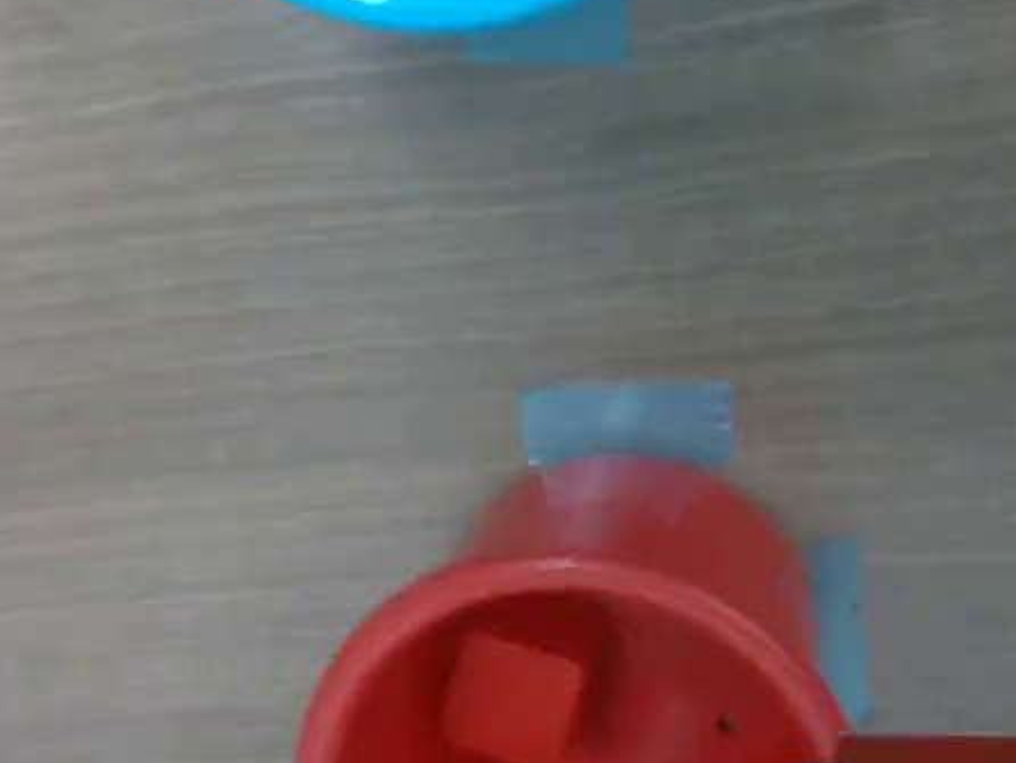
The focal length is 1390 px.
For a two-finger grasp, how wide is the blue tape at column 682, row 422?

1.5 cm

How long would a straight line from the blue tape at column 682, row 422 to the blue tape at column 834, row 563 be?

4.4 cm

